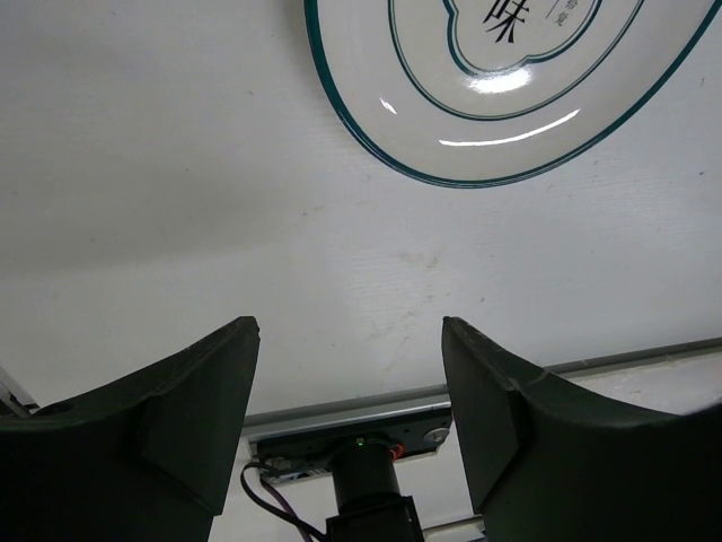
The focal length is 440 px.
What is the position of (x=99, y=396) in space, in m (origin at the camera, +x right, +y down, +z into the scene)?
(-0.049, 0.022, 0.082)

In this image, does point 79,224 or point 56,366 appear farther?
point 56,366

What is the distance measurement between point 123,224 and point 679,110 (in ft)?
1.01

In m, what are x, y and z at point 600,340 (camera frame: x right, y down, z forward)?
(0.226, 0.060, 0.418)

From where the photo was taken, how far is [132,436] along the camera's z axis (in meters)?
0.07

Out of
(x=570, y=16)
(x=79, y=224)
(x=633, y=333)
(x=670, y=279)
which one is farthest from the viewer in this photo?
(x=633, y=333)

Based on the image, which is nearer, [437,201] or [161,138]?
[161,138]

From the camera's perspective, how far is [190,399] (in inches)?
3.66

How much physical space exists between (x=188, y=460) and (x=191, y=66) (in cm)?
15.6

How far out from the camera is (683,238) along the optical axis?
13.06 inches

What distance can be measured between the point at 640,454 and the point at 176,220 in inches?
9.00

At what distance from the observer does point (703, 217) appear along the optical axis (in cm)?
31.8

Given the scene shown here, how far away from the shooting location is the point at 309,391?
37.4 centimetres

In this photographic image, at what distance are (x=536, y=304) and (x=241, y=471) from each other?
1.045 ft

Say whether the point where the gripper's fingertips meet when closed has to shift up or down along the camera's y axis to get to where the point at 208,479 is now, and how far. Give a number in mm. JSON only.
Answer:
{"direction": "down", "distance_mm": 31}

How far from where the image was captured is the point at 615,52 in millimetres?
206

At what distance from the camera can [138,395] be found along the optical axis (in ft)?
0.27

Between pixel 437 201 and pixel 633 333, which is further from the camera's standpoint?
pixel 633 333

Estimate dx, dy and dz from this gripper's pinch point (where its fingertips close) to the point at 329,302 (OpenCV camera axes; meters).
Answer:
(-0.017, 0.000, 0.150)

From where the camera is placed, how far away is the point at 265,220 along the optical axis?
0.24 m

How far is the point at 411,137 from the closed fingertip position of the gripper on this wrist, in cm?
11.0

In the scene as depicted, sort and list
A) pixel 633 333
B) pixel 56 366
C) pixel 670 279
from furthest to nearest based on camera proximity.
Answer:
pixel 633 333 → pixel 670 279 → pixel 56 366

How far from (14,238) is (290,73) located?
0.16 m

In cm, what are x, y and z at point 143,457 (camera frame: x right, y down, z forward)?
(-3.7, 3.0, 7.4)

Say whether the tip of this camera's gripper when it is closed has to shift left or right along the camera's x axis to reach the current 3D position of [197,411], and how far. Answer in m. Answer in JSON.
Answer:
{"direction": "left", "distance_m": 0.031}

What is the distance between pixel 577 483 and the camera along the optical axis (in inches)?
2.24

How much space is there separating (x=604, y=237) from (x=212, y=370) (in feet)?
0.97
